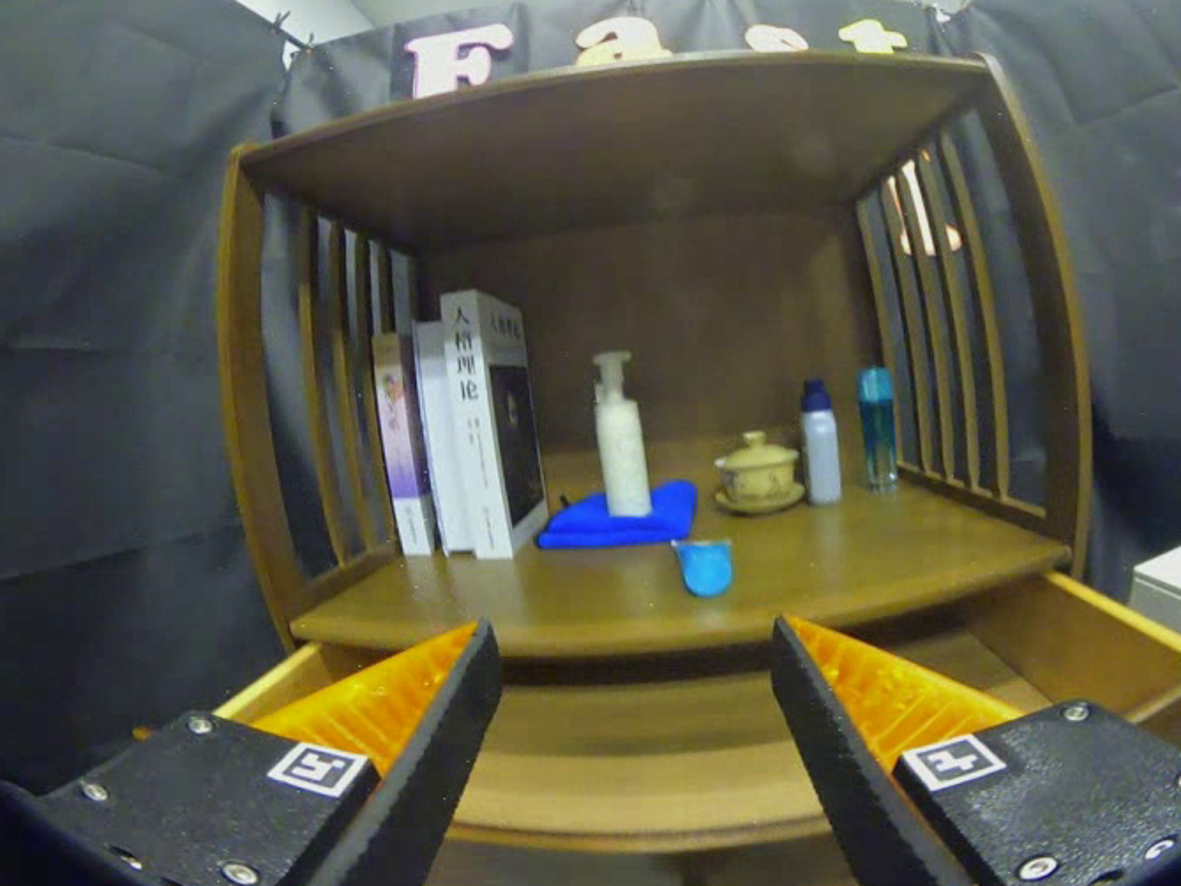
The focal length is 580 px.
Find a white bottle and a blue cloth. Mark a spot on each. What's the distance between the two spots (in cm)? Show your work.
White bottle: pixel (616, 412), depth ≈ 54.5 cm
Blue cloth: pixel (585, 526), depth ≈ 50.2 cm
Offset in the image plane ≈ 11.9 cm
Depth offset = 54.5 - 50.2 = 4.3 cm
Straight-line distance = sqrt(offset in the image plane^2 + depth offset^2) = sqrt(11.9^2 + 4.3^2) = 12.7 cm
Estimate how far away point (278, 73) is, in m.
1.07
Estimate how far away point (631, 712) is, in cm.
35.6
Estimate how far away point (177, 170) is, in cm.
79.2
